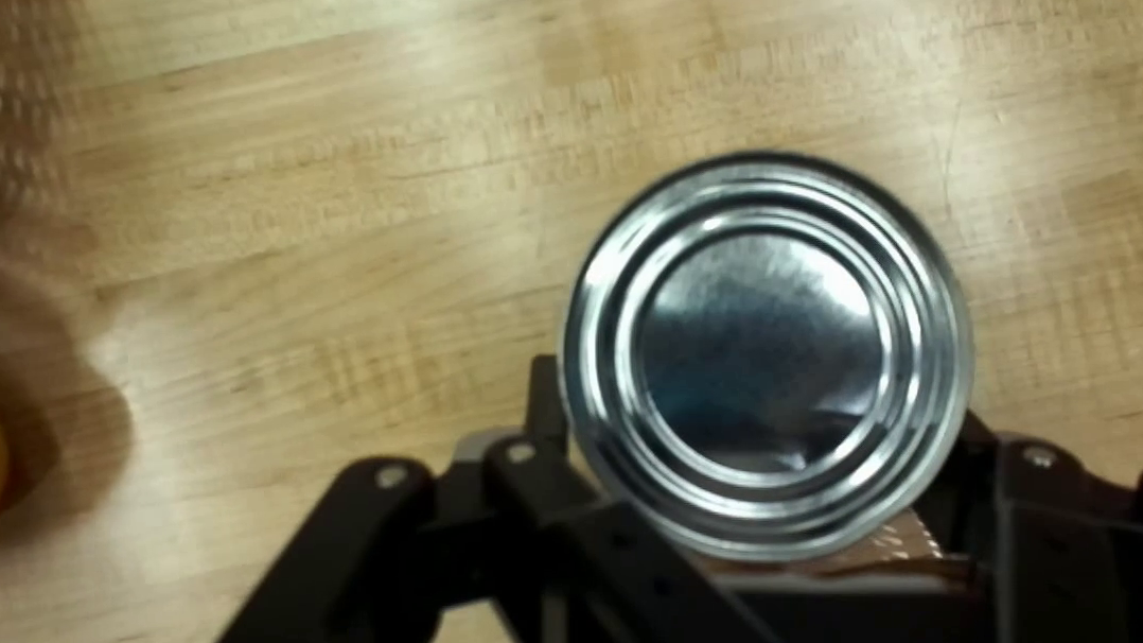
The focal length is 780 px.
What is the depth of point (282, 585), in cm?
9.1
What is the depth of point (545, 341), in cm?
21.1
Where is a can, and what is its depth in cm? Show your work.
Location: (768, 352)
Edges: (604, 231), (930, 480)
Apparent span = √((930 - 604)² + (480 - 231)²) = 410 px
Actual span ≈ 6.4 cm
Depth = focal length · actual span / apparent span = 780 · 6.4 / 410 = 12.2 cm
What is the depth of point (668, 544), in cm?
9.2
